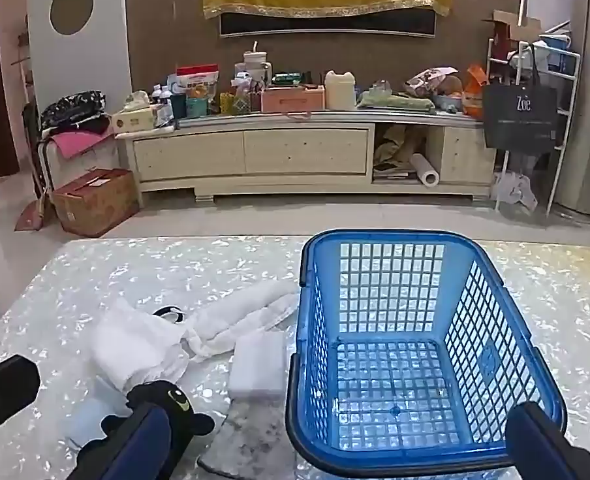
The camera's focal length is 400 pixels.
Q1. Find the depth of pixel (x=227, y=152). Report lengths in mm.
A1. 1709 millimeters

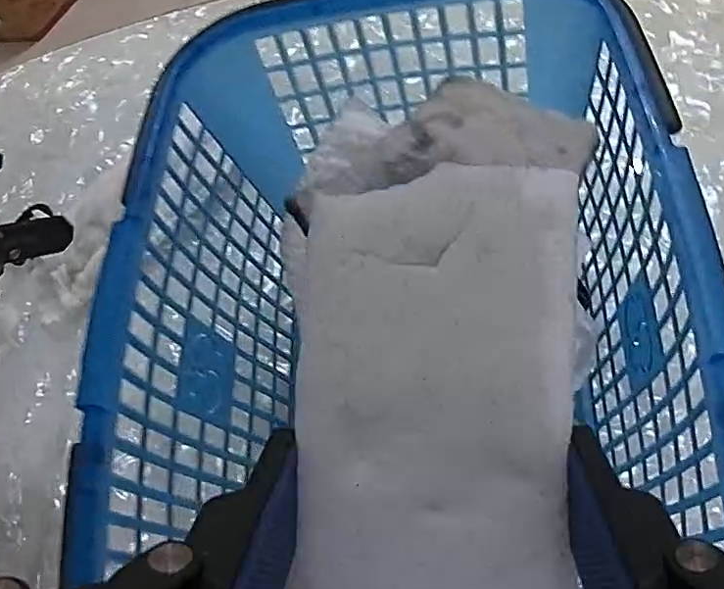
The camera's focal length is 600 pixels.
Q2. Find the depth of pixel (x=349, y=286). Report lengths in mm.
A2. 118 millimeters

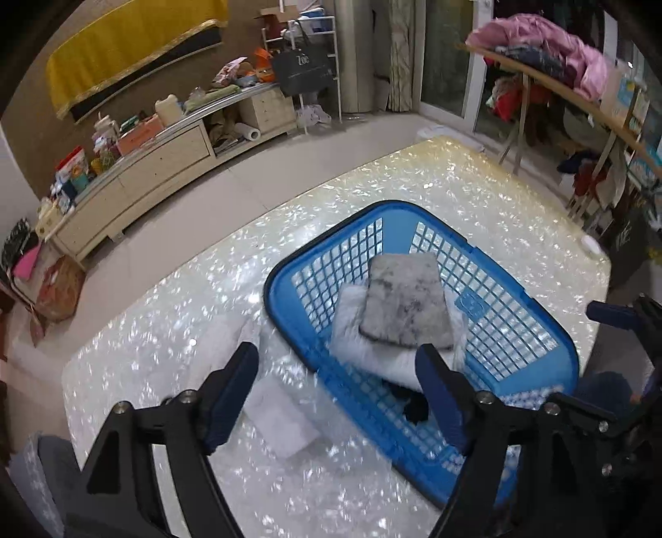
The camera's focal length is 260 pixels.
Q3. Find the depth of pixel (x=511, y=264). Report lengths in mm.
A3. 345 millimeters

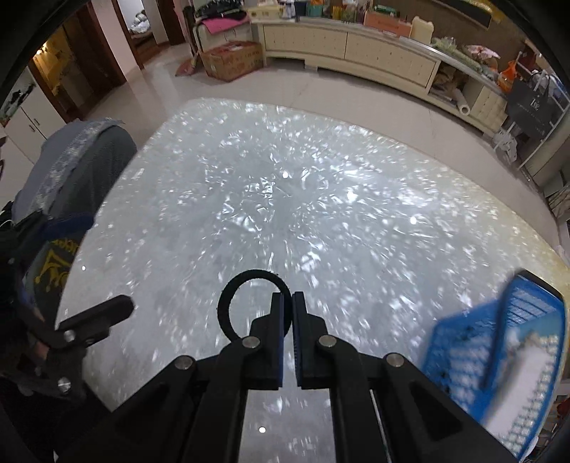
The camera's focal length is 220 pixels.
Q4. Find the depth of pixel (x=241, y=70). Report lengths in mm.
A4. 1049 millimeters

